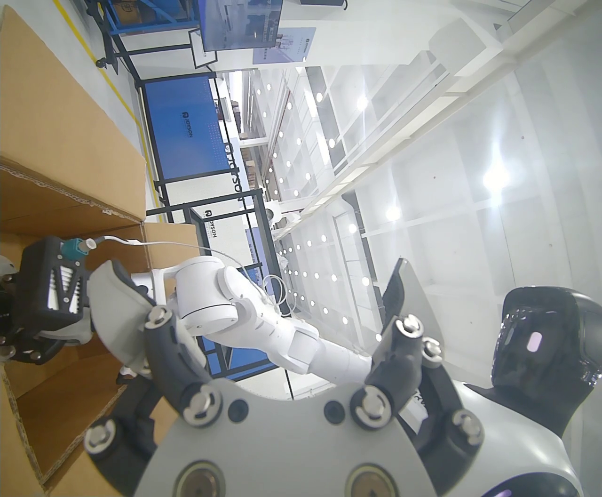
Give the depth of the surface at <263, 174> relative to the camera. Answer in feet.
~20.5 feet
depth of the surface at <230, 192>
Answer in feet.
~10.6 feet
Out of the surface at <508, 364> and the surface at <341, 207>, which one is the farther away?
the surface at <341, 207>
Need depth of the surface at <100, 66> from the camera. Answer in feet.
~6.5 feet
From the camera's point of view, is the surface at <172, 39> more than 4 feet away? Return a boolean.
true
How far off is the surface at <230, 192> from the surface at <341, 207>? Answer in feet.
~10.8 feet
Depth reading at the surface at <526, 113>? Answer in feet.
~8.5 feet
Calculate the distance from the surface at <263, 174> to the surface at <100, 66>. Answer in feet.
~14.6 feet
